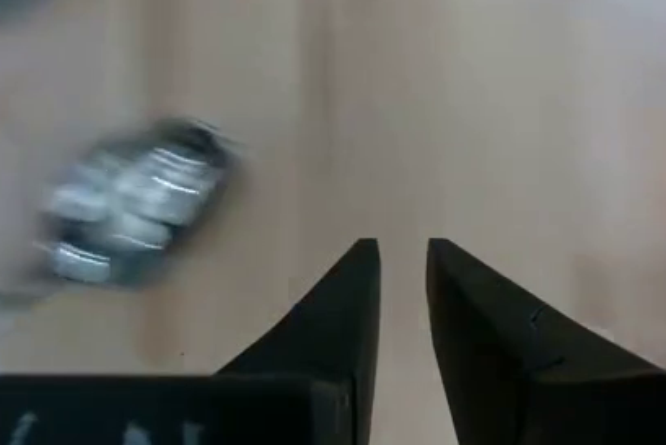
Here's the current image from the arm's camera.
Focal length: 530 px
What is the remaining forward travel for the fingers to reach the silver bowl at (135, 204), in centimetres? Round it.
Roughly 1 centimetre

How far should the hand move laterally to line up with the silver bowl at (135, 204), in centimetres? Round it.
Left: 6 centimetres

